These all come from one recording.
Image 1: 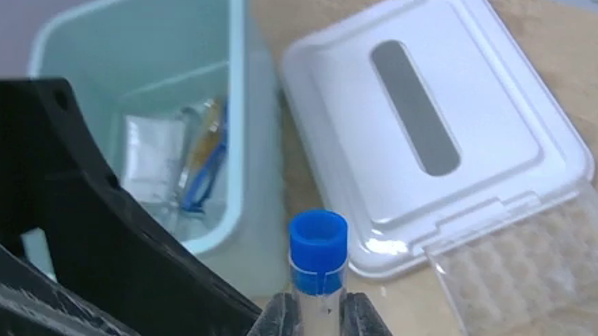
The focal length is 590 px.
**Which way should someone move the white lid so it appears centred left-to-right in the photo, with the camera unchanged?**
Left

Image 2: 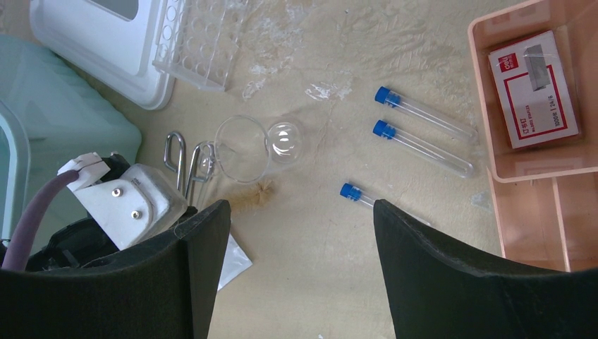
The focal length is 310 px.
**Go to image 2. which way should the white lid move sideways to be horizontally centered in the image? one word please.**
Right

